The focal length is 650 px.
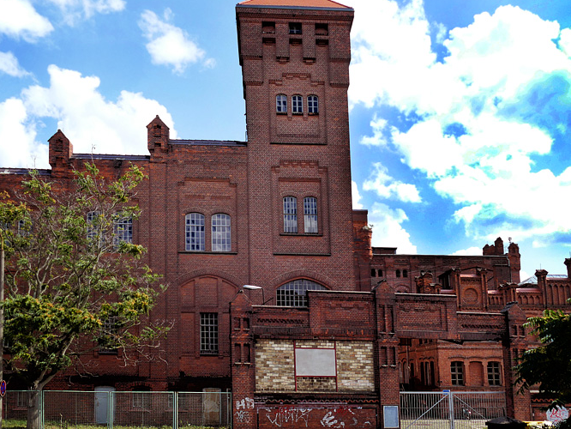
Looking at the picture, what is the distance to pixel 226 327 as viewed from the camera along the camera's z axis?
31.5 meters

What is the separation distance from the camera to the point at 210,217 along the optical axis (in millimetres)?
32679

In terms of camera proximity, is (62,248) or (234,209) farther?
(234,209)

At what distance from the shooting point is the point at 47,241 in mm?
25485

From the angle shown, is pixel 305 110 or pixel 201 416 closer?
pixel 201 416

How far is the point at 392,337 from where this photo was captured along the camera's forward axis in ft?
80.7

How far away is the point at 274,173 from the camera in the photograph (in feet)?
110

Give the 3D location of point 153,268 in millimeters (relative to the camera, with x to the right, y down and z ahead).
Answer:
(-6450, 2611, 31602)

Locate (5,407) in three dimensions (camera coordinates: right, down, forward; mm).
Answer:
(-10765, 7402, 24889)

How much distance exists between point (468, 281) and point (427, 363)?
625 centimetres

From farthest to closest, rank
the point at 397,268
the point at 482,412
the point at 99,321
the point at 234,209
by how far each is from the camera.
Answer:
the point at 397,268
the point at 234,209
the point at 482,412
the point at 99,321

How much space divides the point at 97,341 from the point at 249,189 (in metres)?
10.9

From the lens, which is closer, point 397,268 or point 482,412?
point 482,412

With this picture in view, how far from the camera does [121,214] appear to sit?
1039 inches

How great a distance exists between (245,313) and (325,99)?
48.9ft

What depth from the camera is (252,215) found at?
32.5m

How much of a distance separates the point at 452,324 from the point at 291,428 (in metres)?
7.66

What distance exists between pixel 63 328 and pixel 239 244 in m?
11.5

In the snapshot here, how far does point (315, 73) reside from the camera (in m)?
34.7

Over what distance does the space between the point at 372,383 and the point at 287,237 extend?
10480 mm

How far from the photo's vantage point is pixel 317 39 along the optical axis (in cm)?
3498

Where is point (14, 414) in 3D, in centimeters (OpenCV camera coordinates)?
(-1011, 746, 2410)

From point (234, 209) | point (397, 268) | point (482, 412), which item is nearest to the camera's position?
point (482, 412)
